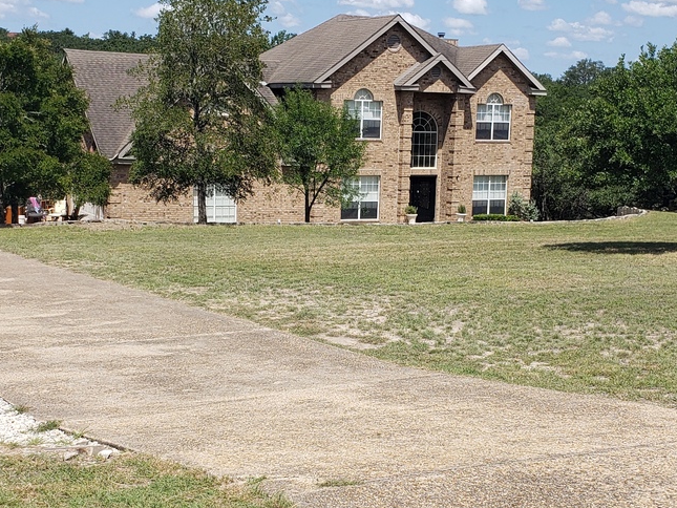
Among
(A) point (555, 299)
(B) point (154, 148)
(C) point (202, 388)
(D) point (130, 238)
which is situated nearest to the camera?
(C) point (202, 388)

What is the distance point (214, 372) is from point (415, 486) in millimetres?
5026

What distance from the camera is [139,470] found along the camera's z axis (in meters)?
7.17

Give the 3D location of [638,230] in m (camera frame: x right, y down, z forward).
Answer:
(11.88, -0.93, 38.28)

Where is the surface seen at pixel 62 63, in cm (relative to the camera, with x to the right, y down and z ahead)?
(-1248, -863, 4517)

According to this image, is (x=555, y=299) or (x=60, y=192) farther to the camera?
(x=60, y=192)

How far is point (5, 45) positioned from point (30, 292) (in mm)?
23609

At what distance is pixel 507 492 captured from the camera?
21.1ft

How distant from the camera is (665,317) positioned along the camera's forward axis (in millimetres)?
16092

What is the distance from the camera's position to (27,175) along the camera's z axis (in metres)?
38.3

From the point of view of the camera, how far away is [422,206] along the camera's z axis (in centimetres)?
4942

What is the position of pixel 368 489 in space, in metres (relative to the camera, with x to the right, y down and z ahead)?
(0.21, 1.57, 6.52)

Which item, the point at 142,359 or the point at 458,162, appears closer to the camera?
the point at 142,359

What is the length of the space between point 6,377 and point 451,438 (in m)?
5.24

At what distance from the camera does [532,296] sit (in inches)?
736

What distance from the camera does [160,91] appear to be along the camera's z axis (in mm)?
38448

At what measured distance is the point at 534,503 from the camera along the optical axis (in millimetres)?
6198

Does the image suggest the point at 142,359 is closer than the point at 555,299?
Yes

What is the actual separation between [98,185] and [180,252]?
1371 cm

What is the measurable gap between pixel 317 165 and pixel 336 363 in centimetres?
3075

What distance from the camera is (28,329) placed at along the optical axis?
14.1 metres

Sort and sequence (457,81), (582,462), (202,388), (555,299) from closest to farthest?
(582,462), (202,388), (555,299), (457,81)

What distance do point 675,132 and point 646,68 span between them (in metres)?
2.51
